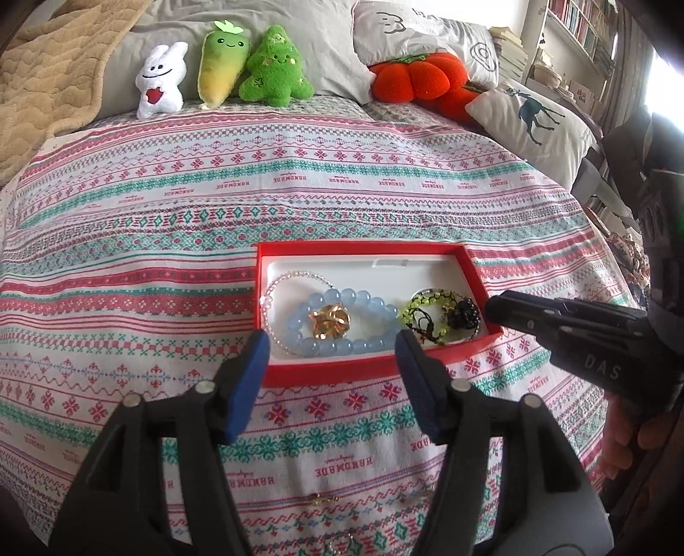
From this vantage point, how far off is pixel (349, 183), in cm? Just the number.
32.9
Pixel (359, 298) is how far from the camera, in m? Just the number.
0.183
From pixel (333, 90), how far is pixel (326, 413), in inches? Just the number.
28.5
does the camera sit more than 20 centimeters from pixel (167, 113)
yes
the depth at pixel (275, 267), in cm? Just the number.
18.9
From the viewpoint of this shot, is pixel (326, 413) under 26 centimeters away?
yes
